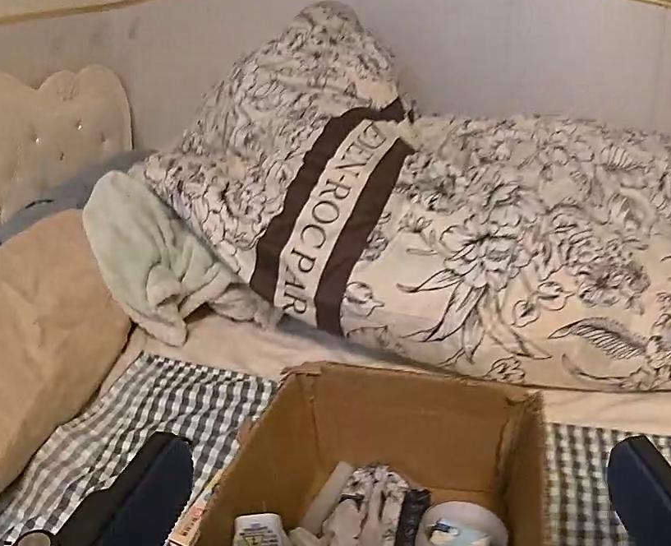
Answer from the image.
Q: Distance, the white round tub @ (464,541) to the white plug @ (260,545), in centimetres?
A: 18.8 cm
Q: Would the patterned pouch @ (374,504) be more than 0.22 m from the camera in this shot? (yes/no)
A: yes
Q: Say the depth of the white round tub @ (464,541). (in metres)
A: 0.393 m
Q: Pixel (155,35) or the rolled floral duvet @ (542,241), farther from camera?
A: pixel (155,35)
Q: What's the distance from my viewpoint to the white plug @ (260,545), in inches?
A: 12.6 in
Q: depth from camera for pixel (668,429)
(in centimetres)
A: 51.0 cm
